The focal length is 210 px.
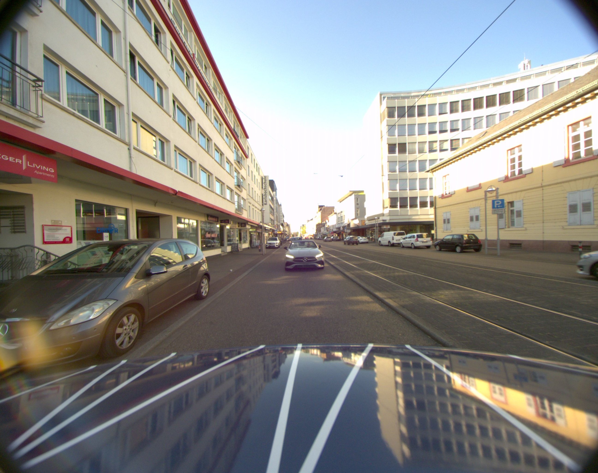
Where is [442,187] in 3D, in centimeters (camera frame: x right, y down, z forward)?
(1579, -568, 2331)

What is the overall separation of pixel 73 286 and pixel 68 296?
257 mm

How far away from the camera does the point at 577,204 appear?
1226 cm

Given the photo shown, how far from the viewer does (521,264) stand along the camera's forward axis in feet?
34.5

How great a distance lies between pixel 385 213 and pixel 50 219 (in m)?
40.1

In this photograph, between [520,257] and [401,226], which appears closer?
[520,257]

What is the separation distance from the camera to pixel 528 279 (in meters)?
6.88

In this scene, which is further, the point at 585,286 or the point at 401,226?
the point at 401,226

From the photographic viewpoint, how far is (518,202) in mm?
15438

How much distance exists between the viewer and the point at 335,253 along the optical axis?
62.1 ft

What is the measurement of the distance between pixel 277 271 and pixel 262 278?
195cm

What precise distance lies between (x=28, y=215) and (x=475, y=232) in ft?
87.9

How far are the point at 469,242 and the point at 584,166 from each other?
266 inches

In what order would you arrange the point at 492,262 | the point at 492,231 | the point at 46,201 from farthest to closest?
the point at 492,231
the point at 492,262
the point at 46,201

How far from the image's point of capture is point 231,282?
8.07 m

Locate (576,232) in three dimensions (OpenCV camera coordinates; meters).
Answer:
(16.25, -0.37, 12.35)

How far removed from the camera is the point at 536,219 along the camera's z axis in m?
14.4

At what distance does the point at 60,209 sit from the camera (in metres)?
5.85

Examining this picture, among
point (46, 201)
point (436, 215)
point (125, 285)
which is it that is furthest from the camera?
point (436, 215)

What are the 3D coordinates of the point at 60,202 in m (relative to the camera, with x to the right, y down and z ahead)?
(-6.65, -1.01, 5.82)

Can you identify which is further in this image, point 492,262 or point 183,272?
point 492,262

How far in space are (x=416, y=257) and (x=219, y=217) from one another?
49.0ft

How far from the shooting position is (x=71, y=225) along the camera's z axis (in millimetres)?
6108
